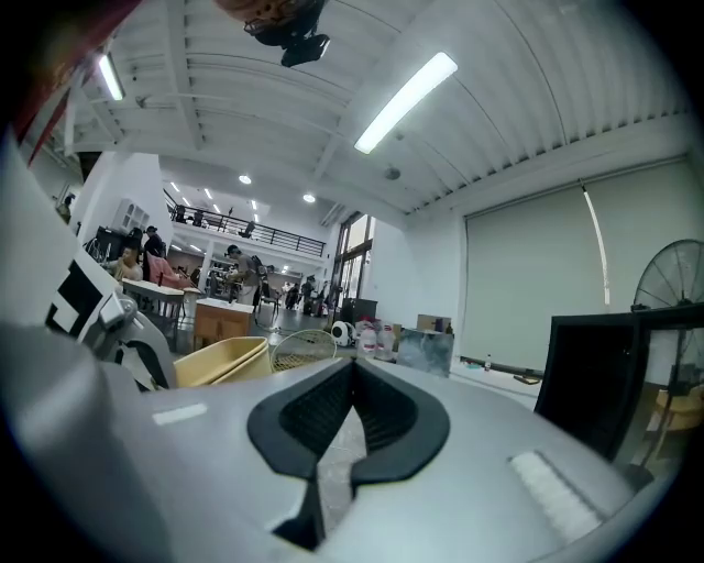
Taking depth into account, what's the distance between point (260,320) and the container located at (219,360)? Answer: 375 centimeters
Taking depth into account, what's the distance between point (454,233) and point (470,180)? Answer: 84 centimeters
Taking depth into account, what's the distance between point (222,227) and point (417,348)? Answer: 840 centimeters
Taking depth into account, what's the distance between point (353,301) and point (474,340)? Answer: 205 centimeters
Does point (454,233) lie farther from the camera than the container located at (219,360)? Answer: yep
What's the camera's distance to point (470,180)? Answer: 195 centimeters
